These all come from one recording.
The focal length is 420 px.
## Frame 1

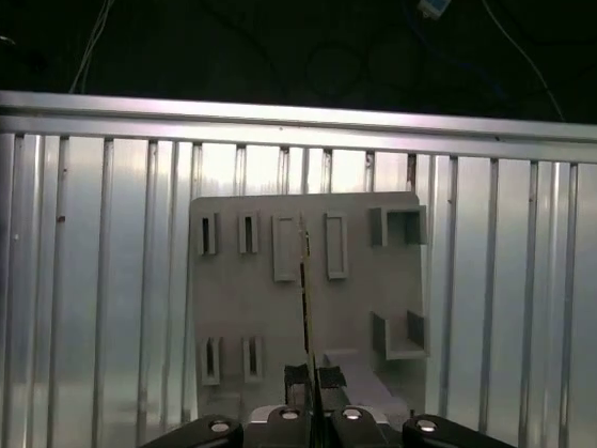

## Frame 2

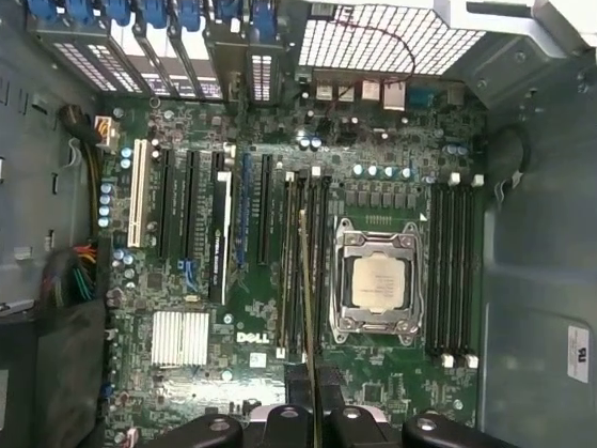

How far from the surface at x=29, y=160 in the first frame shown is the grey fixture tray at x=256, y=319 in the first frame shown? 9.8 inches.
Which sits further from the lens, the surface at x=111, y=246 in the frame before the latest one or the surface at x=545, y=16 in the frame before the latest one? The surface at x=545, y=16 in the frame before the latest one.
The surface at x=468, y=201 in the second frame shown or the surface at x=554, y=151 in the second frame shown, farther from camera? The surface at x=468, y=201 in the second frame shown.
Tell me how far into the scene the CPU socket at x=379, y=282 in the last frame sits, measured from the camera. 13.7 inches.
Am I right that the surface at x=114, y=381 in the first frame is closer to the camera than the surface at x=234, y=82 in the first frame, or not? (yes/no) Yes.
